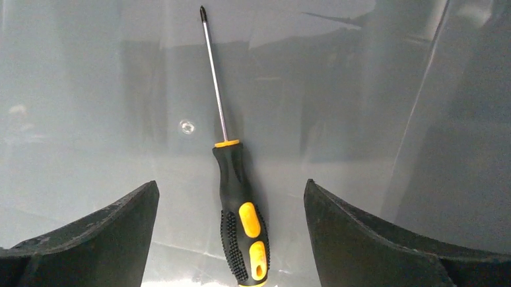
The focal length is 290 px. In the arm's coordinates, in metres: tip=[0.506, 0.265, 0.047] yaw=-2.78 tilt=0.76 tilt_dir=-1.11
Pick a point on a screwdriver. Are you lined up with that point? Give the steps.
Screwdriver: pixel (241, 225)
Going straight down, the gripper lands at: (231, 187)
Error right in the picture ≈ 0.006 m
Error up in the picture ≈ -0.020 m
Picture right, in the arm's axes = (cos(yaw), sin(yaw)) = (cos(-2.78), sin(-2.78)) = (-0.935, -0.354)
Picture up, in the arm's axes = (-sin(yaw), cos(yaw)) = (0.354, -0.935)
Move = error right × picture right + error up × picture up = 0.006 × (-0.935, -0.354) + (-0.020) × (0.354, -0.935) = (-0.013, 0.017) m
Target = tip + move = (0.506, 0.265) + (-0.013, 0.017) = (0.493, 0.282) m
Distance to move = √((-0.013)² + 0.017²) = 0.021 m
Lined up (within 0.02 m)? 0.021 ≥ 0.02, so no
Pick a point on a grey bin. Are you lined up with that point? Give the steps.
Grey bin: pixel (50, 131)
Going straight down, the gripper lands at: (231, 187)
Error right in the picture ≈ -0.114 m
Error up in the picture ≈ 0.030 m
Picture right, in the arm's axes = (cos(yaw), sin(yaw)) = (cos(-2.78), sin(-2.78)) = (-0.935, -0.354)
Picture up, in the arm's axes = (-sin(yaw), cos(yaw)) = (0.354, -0.935)
Move = error right × picture right + error up × picture up = -0.114 × (-0.935, -0.354) + 0.030 × (0.354, -0.935) = (0.117, 0.012) m
Target = tip + move = (0.506, 0.265) + (0.117, 0.012) = (0.623, 0.277) m
Distance to move = √(0.117² + 0.012²) = 0.118 m
Lined up (within 0.02 m)? 0.118 ≥ 0.02, so no
